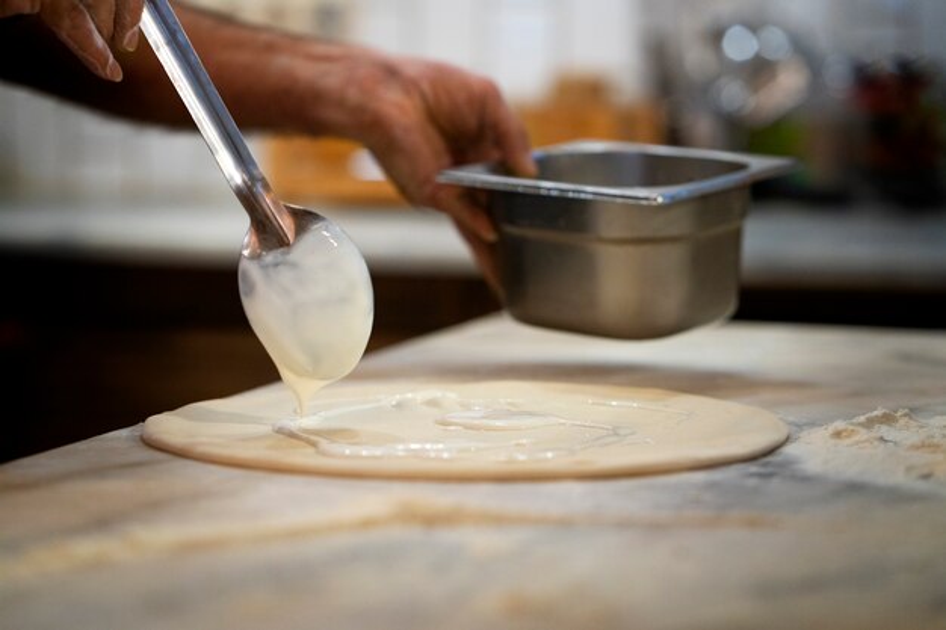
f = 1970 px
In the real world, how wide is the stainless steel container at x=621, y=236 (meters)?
Around 0.145m
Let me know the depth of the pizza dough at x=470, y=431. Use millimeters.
Around 1010mm
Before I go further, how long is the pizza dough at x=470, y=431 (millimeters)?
Around 328mm
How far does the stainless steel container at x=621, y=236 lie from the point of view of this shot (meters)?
Around 1.170m
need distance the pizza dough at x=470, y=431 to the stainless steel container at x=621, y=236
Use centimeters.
Around 21.2cm
